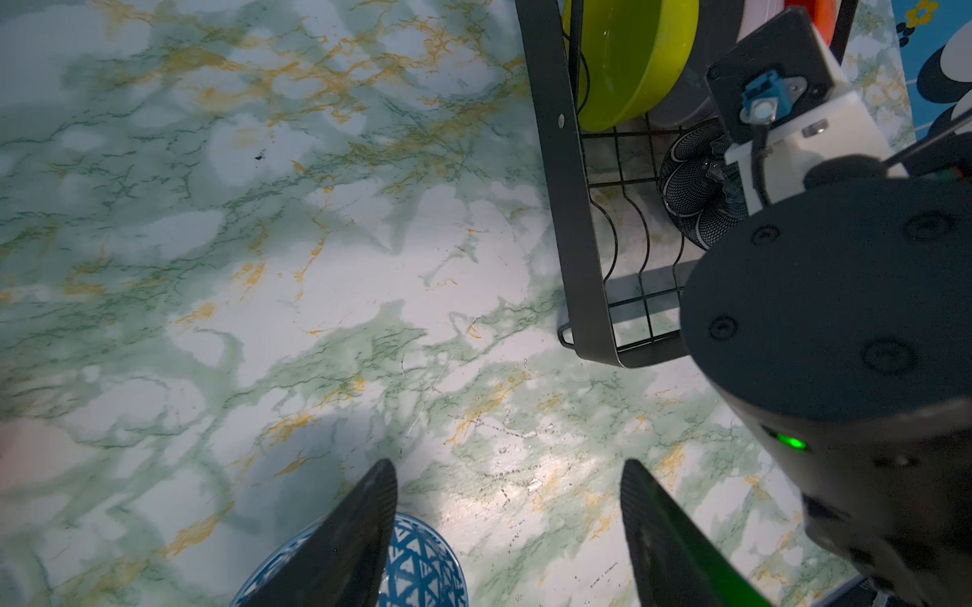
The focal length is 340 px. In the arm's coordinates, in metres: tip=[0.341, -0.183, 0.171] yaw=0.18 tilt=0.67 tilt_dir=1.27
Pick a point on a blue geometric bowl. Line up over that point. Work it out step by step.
Blue geometric bowl: at (406, 582)
Spot straight below the gripper: (426, 387)
Error right in the picture ≈ -0.015 m
Error up in the picture ≈ -0.093 m
Picture right, in the arm's axes = (cos(yaw), sin(yaw)) = (cos(0.18), sin(0.18)) = (0.984, 0.179)
Picture up, in the arm's axes = (-sin(yaw), cos(yaw)) = (-0.179, 0.984)
Move = error right × picture right + error up × picture up = -0.015 × (0.984, 0.179) + (-0.093) × (-0.179, 0.984) = (0.002, -0.094) m
New position = tip + move = (0.341, -0.183) + (0.002, -0.094) = (0.343, -0.277) m
Distance to move = √(0.002² + (-0.094)²) = 0.094 m
Already lined up (within 0.02 m)? 0.094 ≥ 0.02, so no
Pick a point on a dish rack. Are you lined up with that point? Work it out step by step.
Dish rack: at (552, 66)
Spot straight below the gripper: (426, 387)
Error right in the picture ≈ 0.070 m
Error up in the picture ≈ 0.201 m
Picture right, in the arm's axes = (cos(yaw), sin(yaw)) = (cos(0.18), sin(0.18)) = (0.984, 0.179)
Picture up, in the arm's axes = (-sin(yaw), cos(yaw)) = (-0.179, 0.984)
Move = error right × picture right + error up × picture up = 0.070 × (0.984, 0.179) + 0.201 × (-0.179, 0.984) = (0.033, 0.210) m
New position = tip + move = (0.341, -0.183) + (0.033, 0.210) = (0.374, 0.027) m
Distance to move = √(0.033² + 0.210²) = 0.213 m
Lined up (within 0.02 m)? 0.213 ≥ 0.02, so no
